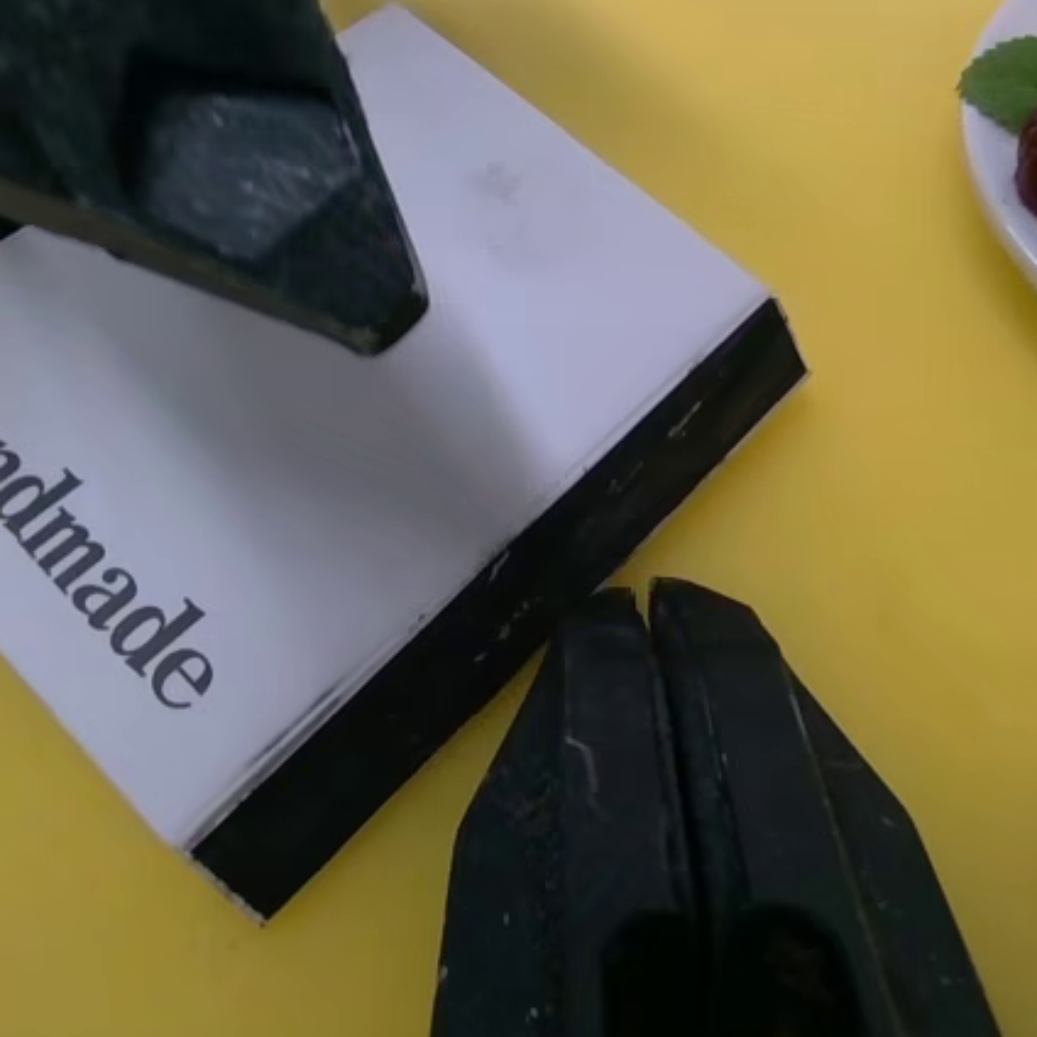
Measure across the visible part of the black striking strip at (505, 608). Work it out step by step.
Real span ~ 7.9 cm
Edges: (227, 887), (786, 328)
Span in pixels = sqrt((786 - 227)**2 + (887 - 328)**2) = 791 px
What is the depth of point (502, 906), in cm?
6.0
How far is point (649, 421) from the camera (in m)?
0.099
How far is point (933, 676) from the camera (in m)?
0.094
